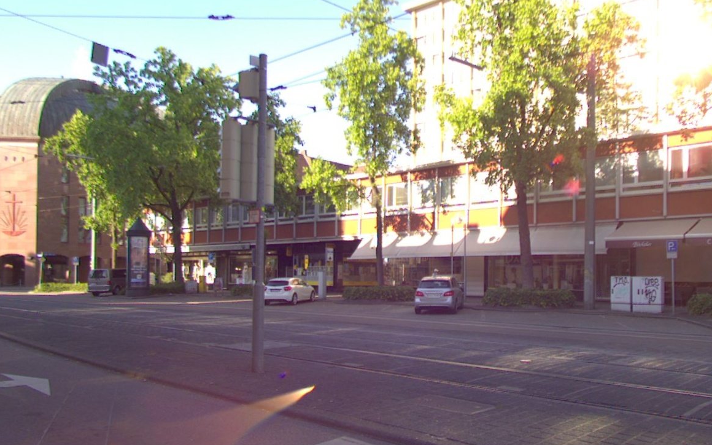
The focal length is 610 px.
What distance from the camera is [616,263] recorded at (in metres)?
31.2

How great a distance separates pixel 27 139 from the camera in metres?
72.8

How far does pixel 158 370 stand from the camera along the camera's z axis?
9.41m

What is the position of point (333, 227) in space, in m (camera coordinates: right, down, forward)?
(-1.48, 0.36, 43.34)

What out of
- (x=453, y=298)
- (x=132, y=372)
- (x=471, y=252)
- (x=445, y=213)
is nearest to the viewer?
(x=132, y=372)

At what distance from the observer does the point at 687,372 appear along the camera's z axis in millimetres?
8767

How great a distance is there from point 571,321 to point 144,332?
52.1ft

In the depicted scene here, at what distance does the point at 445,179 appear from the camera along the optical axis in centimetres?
3636

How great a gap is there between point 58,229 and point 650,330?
69445mm

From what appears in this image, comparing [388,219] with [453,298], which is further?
[388,219]

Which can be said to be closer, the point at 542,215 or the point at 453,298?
the point at 453,298

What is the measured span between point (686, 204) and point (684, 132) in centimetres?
304

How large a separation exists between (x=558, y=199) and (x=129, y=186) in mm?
31165

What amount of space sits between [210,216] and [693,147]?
1332 inches

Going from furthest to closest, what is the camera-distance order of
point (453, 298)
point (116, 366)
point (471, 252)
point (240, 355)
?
point (471, 252) > point (453, 298) > point (240, 355) > point (116, 366)

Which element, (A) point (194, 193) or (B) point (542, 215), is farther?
(A) point (194, 193)

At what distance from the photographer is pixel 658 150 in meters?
27.3

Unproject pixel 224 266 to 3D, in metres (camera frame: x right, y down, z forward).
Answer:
(-11.63, 3.87, 55.96)

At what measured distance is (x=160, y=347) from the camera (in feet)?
42.0

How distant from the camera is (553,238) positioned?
30867mm

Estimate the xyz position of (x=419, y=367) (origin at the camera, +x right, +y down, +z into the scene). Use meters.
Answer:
(1.00, 2.22, 9.43)

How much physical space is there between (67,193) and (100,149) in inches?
1392

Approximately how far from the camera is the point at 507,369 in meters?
9.16
